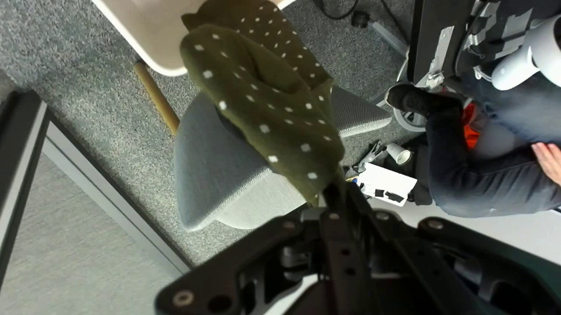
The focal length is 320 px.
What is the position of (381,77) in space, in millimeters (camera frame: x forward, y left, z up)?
(1564, -484, 401)

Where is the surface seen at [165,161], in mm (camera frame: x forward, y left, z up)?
(1319, 481, -9)

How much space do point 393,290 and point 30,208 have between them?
1.473m

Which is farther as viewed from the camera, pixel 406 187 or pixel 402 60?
pixel 406 187

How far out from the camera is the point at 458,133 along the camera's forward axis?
112.4 centimetres

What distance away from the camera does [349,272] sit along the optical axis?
0.291 feet

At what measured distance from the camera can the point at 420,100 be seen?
1215 millimetres

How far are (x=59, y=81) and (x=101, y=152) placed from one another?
0.942ft

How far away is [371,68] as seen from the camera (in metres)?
1.508

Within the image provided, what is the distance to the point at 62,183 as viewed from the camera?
118.7 cm

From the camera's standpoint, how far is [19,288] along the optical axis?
1.376m

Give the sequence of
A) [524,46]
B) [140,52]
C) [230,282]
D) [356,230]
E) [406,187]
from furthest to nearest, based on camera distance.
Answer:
[406,187], [524,46], [140,52], [356,230], [230,282]

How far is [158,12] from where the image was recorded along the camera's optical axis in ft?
1.280

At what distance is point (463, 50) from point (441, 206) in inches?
31.07

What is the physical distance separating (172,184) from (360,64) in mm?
998

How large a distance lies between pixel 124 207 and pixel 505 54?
1356 millimetres

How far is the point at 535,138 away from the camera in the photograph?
88.0cm

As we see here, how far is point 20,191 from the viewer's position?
2.096ft

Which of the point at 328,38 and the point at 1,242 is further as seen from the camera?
the point at 328,38

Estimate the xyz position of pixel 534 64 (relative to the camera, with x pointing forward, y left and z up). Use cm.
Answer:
(41.0, -32.1, 12.1)

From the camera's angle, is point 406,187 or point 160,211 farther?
point 406,187

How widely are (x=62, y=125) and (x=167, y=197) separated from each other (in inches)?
19.68

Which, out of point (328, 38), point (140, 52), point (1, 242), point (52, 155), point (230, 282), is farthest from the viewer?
point (328, 38)
